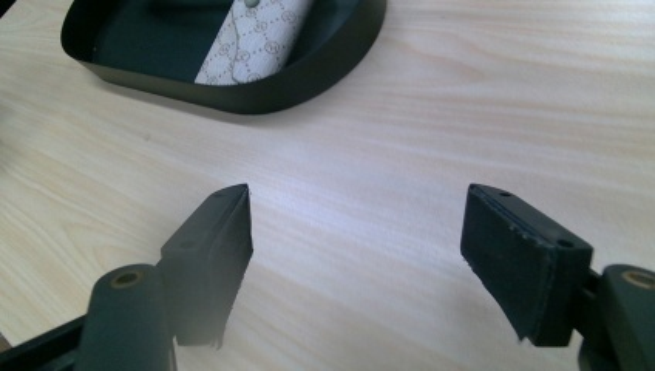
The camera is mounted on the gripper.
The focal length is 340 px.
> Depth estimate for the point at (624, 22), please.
16 cm.
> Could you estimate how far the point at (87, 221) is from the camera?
23 cm.
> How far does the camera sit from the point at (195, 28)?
27 cm.
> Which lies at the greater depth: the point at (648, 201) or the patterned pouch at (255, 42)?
The patterned pouch at (255, 42).
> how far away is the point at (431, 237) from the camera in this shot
15 cm.
